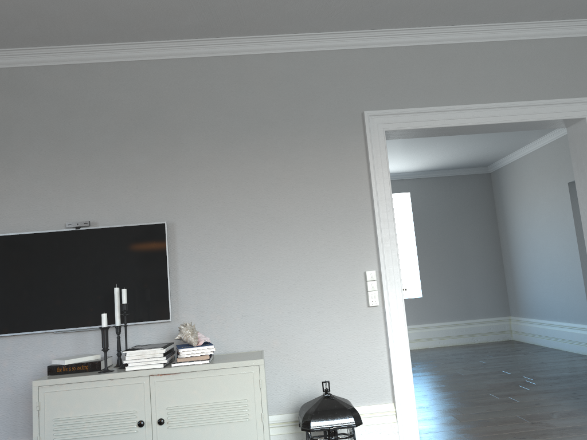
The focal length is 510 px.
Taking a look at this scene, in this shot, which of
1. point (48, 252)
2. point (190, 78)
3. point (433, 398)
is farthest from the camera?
point (433, 398)

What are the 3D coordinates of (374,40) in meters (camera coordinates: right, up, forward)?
(0.54, 1.18, 3.40)

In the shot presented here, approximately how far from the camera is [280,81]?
3.36 metres

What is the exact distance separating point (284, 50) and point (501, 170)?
558cm

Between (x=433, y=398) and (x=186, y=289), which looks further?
(x=433, y=398)

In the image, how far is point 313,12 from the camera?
3.08 meters

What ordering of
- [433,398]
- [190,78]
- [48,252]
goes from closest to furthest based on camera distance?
[48,252], [190,78], [433,398]

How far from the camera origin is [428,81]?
11.2ft

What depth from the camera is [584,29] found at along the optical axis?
3.50m

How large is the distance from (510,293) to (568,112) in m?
5.08

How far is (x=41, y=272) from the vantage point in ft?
10.0

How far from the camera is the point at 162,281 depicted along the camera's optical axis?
3.09 m

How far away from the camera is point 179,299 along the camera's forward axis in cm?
312

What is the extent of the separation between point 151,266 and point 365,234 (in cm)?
135

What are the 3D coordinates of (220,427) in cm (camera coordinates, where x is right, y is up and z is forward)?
(-36, -105, 254)

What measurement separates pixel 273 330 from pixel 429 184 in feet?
18.6

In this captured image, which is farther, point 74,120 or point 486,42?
point 486,42

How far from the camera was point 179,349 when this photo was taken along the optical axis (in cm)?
262

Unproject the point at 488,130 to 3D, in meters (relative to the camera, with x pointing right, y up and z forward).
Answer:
(1.36, 0.60, 3.55)

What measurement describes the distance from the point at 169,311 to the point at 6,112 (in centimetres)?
164

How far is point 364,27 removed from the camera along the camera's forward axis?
10.9ft

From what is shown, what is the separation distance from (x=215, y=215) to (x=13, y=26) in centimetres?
160
